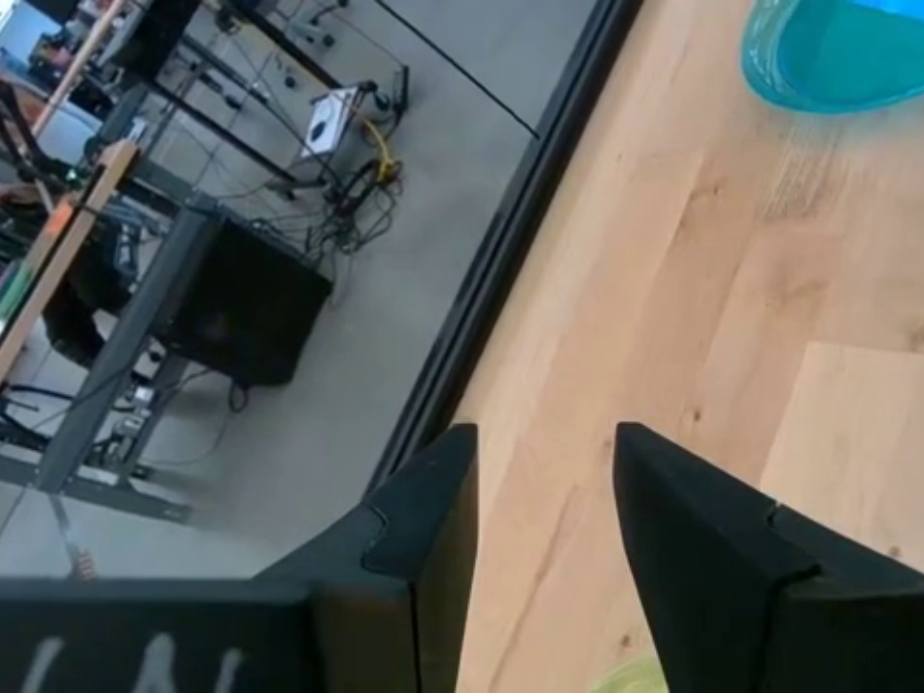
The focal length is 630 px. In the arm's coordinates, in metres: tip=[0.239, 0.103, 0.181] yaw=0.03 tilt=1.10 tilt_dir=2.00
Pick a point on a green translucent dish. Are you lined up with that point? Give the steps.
Green translucent dish: at (844, 56)
Spot straight below the gripper: (826, 635)
Error right in the picture ≈ 0.095 m
Error up in the picture ≈ 0.281 m
Picture right, in the arm's axes = (cos(yaw), sin(yaw)) = (cos(0.03), sin(0.03)) = (1.000, 0.030)
Picture up, in the arm's axes = (-sin(yaw), cos(yaw)) = (-0.030, 1.000)
Move = error right * picture right + error up * picture up = 0.095 * (1.000, 0.030) + 0.281 * (-0.030, 1.000) = (0.087, 0.284) m
Target = tip + move = (0.239, 0.103) + (0.087, 0.284) = (0.326, 0.387) m
Distance to move = sqrt(0.087^2 + 0.284^2) = 0.297 m
Lined up (within 0.02 m)? 0.297 >= 0.02, so no
